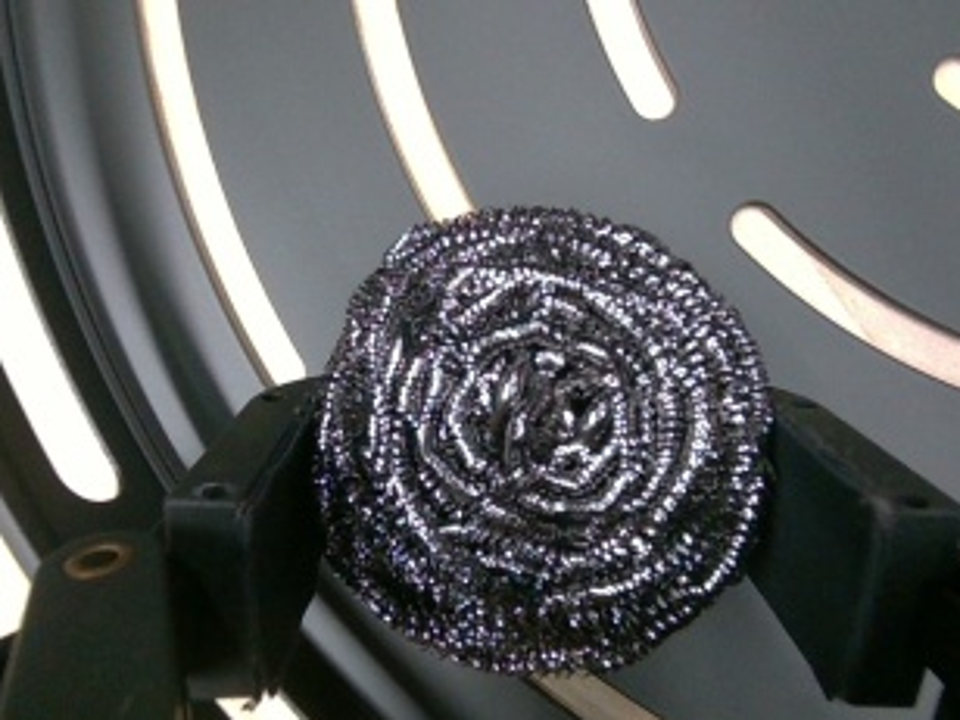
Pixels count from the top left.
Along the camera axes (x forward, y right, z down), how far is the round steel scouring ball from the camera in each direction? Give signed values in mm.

(68, 9, 4)

